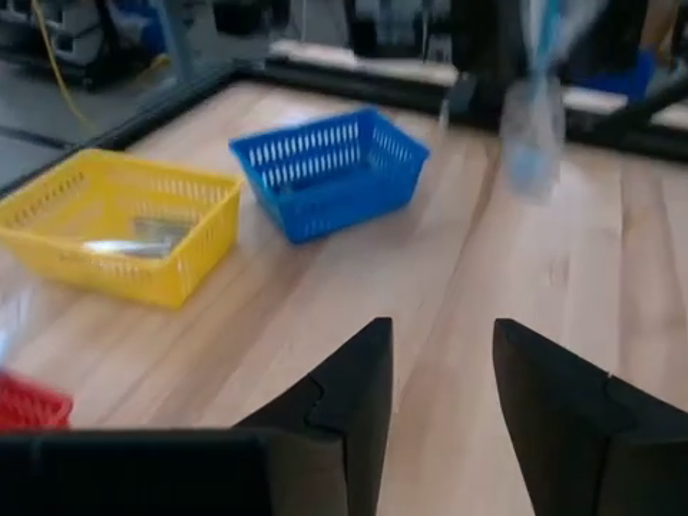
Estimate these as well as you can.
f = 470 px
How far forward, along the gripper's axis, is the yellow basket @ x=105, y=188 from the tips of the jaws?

That'd be 0.308 m.

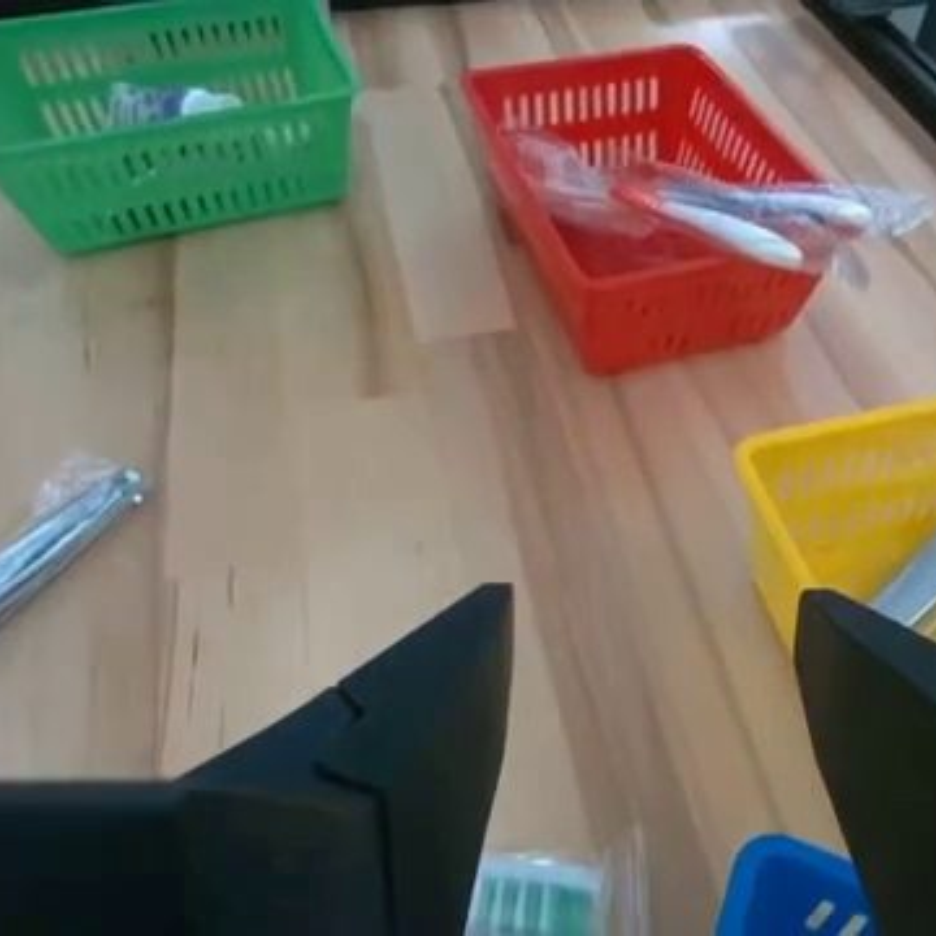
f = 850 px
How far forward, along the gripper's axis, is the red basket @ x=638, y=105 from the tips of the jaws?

That'd be 0.334 m.

